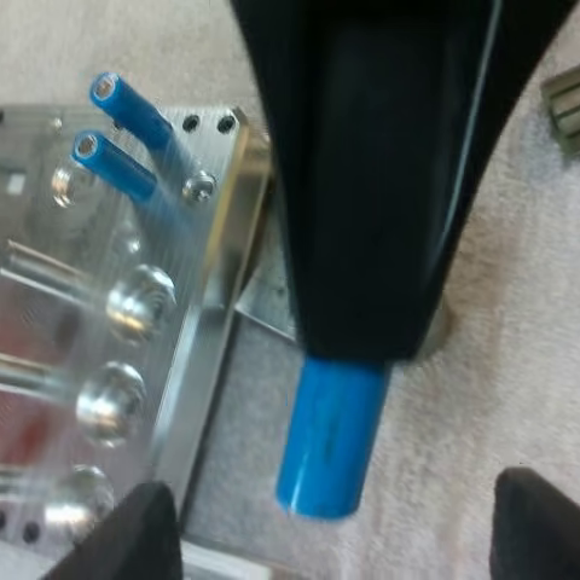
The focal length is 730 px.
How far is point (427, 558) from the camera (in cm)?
34.3
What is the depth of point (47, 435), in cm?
37.4
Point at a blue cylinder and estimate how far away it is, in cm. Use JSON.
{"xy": [133, 111], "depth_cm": 36.9}
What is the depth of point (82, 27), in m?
0.529
